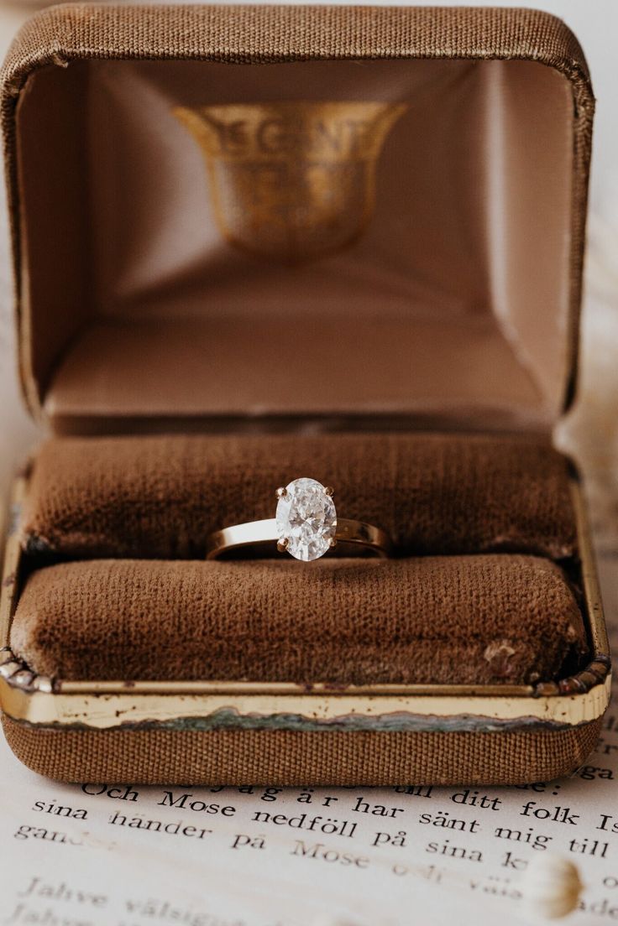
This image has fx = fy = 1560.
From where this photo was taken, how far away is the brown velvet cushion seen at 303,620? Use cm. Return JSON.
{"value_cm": 15.6}
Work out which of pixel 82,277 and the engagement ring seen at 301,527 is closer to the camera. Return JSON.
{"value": "engagement ring seen at 301,527"}
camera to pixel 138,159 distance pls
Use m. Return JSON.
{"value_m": 0.193}
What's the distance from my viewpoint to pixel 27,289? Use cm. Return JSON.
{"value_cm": 17.9}
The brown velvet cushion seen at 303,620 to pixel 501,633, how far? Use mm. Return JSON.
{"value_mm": 20}
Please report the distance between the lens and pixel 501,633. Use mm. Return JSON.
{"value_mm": 155}
